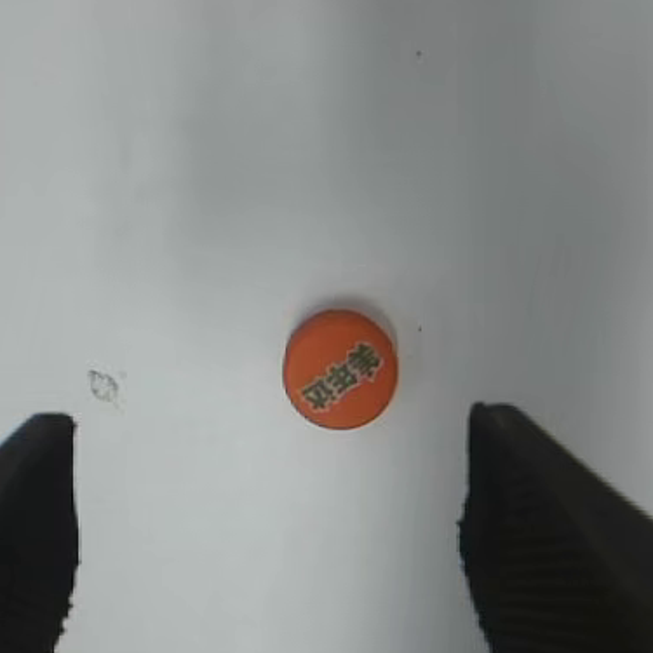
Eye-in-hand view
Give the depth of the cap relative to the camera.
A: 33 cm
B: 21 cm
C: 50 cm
B
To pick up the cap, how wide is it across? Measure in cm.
3 cm
